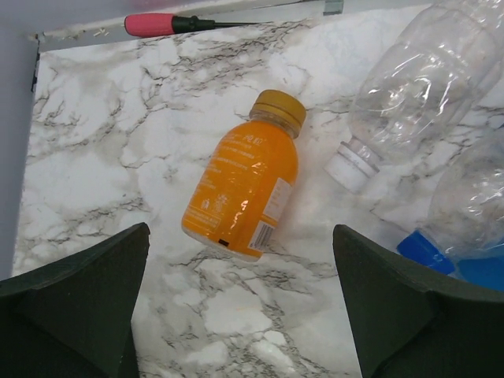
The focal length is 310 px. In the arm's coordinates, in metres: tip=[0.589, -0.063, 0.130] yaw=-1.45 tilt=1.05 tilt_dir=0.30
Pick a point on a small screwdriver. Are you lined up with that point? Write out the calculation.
Small screwdriver: pixel (144, 25)
Spot straight below the gripper: (272, 233)
Offset right in the image ≈ -0.137 m
Offset up in the image ≈ 0.208 m
Image right, in the arm's axes = (cos(yaw), sin(yaw)) = (cos(-1.45), sin(-1.45)) = (0.121, -0.993)
Image up, in the arm's axes = (-sin(yaw), cos(yaw)) = (0.993, 0.121)
Move = offset right * image right + offset up * image up = -0.137 * (0.121, -0.993) + 0.208 * (0.993, 0.121) = (0.190, 0.161) m
Goal = tip + move = (0.589, -0.063) + (0.190, 0.161) = (0.779, 0.098) m
Length of the move = sqrt(0.190^2 + 0.161^2) = 0.249 m
Lined up (within 0.02 m)? 0.249 >= 0.02, so no
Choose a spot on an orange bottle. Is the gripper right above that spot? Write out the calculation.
Orange bottle: pixel (239, 201)
Spot straight below the gripper: (272, 233)
Offset right in the image ≈ -0.017 m
Offset up in the image ≈ 0.020 m
Image right, in the arm's axes = (cos(yaw), sin(yaw)) = (cos(-1.45), sin(-1.45)) = (0.121, -0.993)
Image up, in the arm's axes = (-sin(yaw), cos(yaw)) = (0.993, 0.121)
Move = offset right * image right + offset up * image up = -0.017 * (0.121, -0.993) + 0.020 * (0.993, 0.121) = (0.018, 0.019) m
Goal = tip + move = (0.589, -0.063) + (0.018, 0.019) = (0.607, -0.044) m
Length of the move = sqrt(0.018^2 + 0.019^2) = 0.026 m
Lined up (within 0.02 m)? 0.026 >= 0.02, so no
